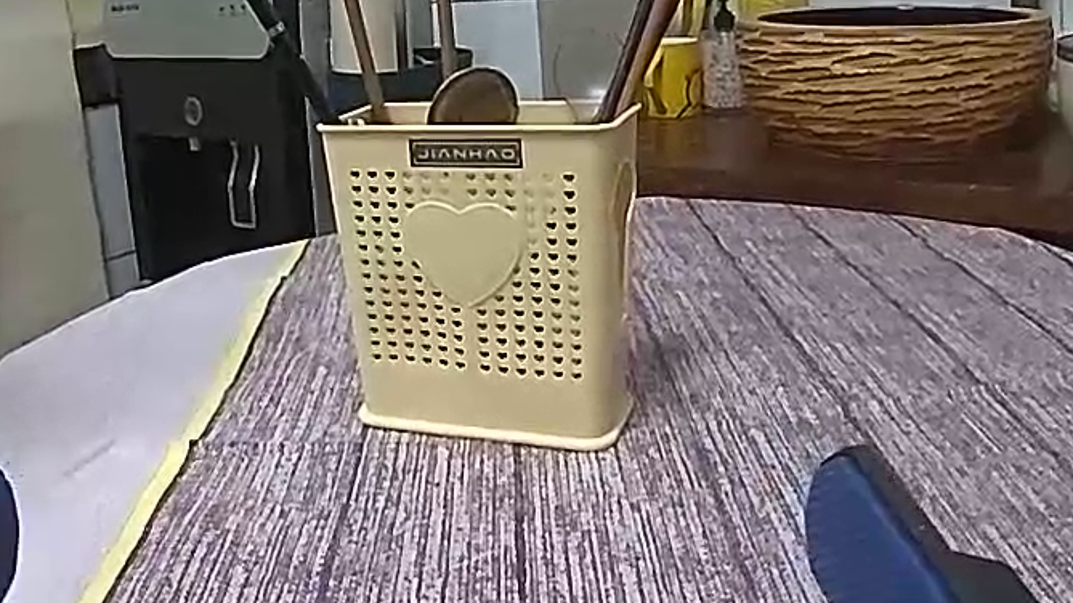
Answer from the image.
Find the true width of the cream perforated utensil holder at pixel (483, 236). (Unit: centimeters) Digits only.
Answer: 13.3
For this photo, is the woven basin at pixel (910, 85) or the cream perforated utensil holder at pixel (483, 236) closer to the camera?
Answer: cream perforated utensil holder
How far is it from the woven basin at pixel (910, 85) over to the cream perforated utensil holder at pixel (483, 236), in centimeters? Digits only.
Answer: 65.2
